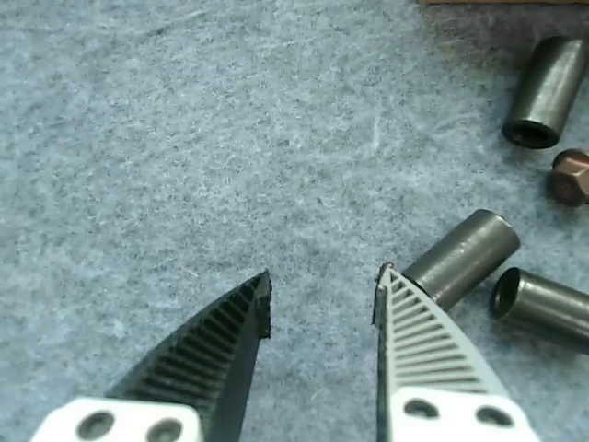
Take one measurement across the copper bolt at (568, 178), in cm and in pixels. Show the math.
Physical size ≈ 1.8 cm
Edges: (568, 150), (568, 204)
Apparent size = 204 − 150 = 54 px
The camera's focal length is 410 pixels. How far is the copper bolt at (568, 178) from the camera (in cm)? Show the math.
Distance from the camera = focal length × physical size / apparent size = 410 × 1.8 / 54 = 13.7 cm
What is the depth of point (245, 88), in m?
0.159
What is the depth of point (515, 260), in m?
0.141
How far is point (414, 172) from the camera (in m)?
0.149
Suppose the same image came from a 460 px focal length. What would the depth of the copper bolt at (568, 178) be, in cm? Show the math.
Distance from the camera = focal length × physical size / apparent size = 460 × 1.8 / 54 = 15.3 cm
